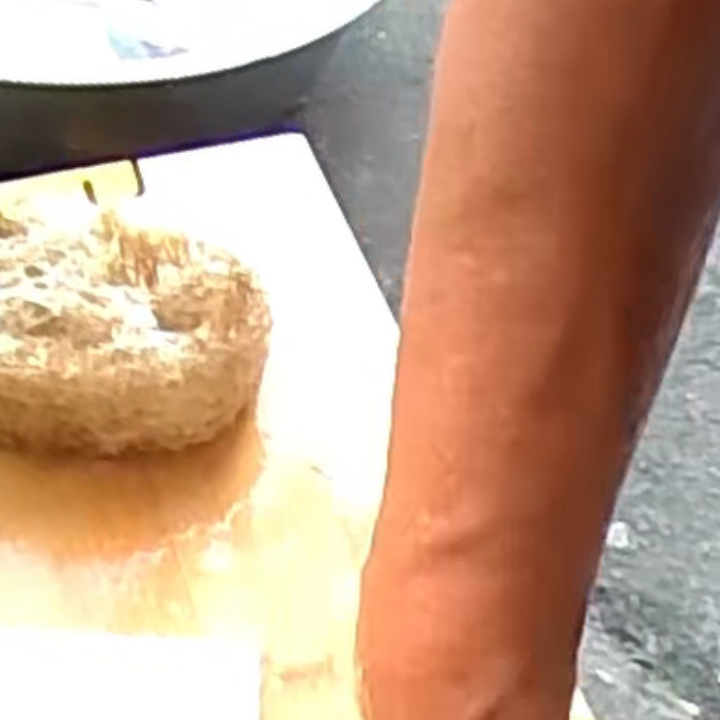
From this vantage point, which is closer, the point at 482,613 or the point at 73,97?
the point at 482,613

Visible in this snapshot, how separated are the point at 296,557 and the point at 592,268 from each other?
241 millimetres

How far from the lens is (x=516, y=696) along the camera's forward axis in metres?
0.240

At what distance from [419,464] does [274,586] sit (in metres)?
0.208

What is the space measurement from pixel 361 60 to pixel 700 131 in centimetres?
53.3

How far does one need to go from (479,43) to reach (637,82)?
28mm

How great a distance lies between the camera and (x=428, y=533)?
9.41 inches

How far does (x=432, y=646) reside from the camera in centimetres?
23.8

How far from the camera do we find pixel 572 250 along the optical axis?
0.229 metres

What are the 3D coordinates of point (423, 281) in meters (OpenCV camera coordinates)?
(0.012, -0.015, 0.244)

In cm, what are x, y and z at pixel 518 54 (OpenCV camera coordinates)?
(2.7, -5.2, 22.3)

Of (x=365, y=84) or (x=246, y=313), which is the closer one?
(x=246, y=313)

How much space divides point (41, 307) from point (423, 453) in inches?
8.46

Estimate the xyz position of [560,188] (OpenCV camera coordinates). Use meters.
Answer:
(0.035, -0.030, 0.226)

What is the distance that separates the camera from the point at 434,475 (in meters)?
0.239

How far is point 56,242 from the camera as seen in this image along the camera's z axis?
43.3 centimetres

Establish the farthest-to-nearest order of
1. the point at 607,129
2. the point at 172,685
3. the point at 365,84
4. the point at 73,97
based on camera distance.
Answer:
1. the point at 365,84
2. the point at 73,97
3. the point at 172,685
4. the point at 607,129

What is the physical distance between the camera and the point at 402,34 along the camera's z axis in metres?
0.770

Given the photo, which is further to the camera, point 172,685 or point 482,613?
point 172,685

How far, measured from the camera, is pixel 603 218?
228mm

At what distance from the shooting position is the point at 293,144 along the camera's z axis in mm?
564

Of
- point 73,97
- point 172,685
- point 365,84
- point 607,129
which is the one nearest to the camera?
point 607,129

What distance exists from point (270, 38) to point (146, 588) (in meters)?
0.324
